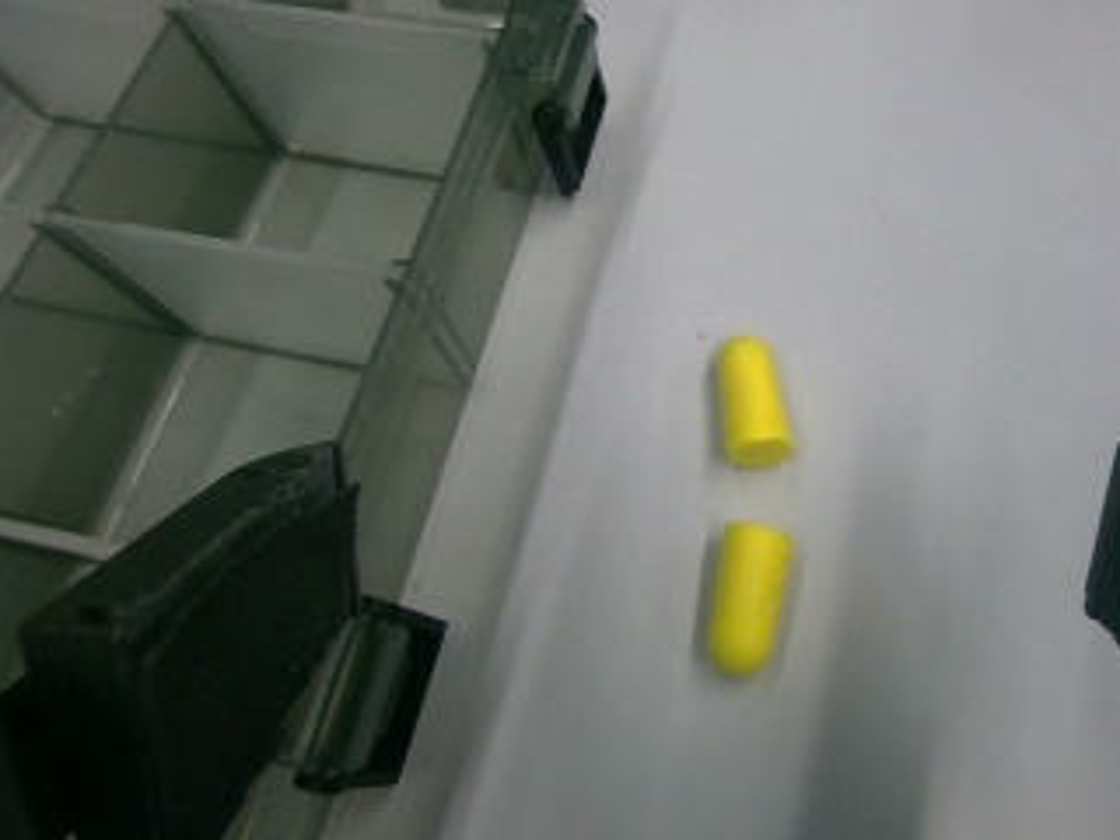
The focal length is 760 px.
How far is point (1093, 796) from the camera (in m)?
0.124
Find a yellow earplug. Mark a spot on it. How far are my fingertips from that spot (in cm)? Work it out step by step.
Where the fingertips would meet: pixel (719, 470), depth ≈ 11.4 cm
Yellow earplug: pixel (754, 414), depth ≈ 13.7 cm
Forward = object depth − fingertip depth = 13.7 − 11.4 = 2.3 cm
Right of the fingertips ≈ 0.8 cm
Down from the fingertips ≈ -0.8 cm
Straight-line distance = √(forward² + right² + down²) = √(2.3² + 0.8² + (-0.8)²) = 2.6 cm
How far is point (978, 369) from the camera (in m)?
0.151
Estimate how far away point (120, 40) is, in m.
0.152
